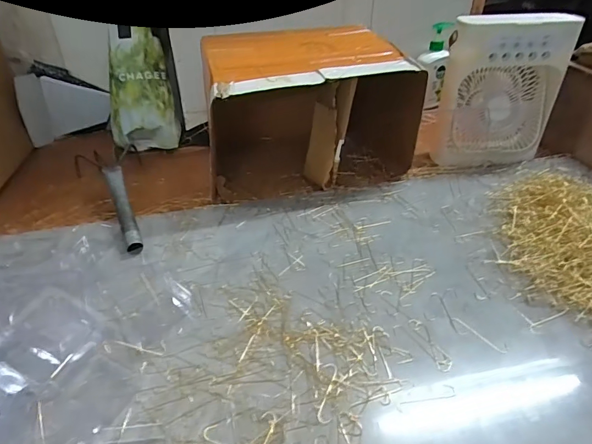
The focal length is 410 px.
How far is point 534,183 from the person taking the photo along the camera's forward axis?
0.670 m

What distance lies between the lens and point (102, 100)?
0.913m

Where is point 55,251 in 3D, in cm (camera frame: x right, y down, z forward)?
(-34.0, 4.2, 56.6)

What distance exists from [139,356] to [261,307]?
148 mm

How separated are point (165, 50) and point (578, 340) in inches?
32.02

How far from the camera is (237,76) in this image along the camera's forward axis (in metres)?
0.613

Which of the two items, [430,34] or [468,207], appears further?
[430,34]

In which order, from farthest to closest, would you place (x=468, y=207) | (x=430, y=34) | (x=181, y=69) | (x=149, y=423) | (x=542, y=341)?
(x=430, y=34)
(x=181, y=69)
(x=468, y=207)
(x=542, y=341)
(x=149, y=423)

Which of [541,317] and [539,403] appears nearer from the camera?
[539,403]

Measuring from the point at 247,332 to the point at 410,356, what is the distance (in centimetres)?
18.2

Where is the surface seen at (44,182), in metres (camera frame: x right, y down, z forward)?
(-0.486, -0.076, 0.775)

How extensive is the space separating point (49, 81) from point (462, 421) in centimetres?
95.8

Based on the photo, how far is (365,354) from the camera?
45.1 centimetres

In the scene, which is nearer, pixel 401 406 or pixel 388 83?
pixel 401 406

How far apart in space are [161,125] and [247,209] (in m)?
0.303

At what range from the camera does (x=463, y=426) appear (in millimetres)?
394

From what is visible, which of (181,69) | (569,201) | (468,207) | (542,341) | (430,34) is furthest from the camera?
(430,34)

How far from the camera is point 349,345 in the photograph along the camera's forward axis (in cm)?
45.8

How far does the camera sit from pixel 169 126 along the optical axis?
84.2 cm

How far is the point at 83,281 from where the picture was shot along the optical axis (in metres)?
0.524

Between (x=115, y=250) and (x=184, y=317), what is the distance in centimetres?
17.8

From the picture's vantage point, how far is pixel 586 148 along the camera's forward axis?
82.6 cm

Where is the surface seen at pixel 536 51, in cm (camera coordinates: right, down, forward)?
(39.9, -28.5, 71.3)
